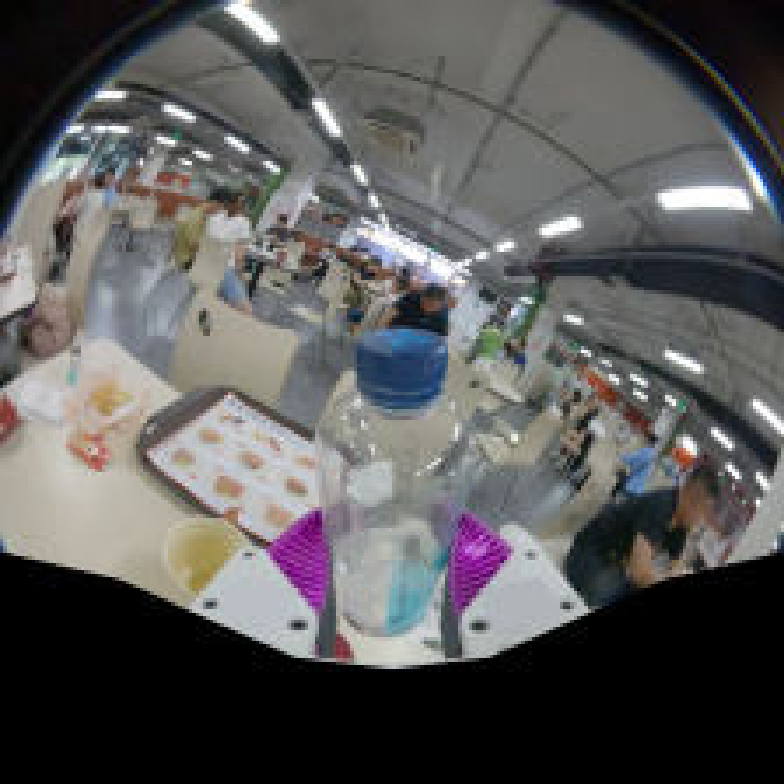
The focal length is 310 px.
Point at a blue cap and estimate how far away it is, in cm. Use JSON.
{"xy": [397, 369], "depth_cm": 8.2}
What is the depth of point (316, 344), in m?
3.498
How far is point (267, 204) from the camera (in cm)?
512.8
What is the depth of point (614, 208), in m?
1.957
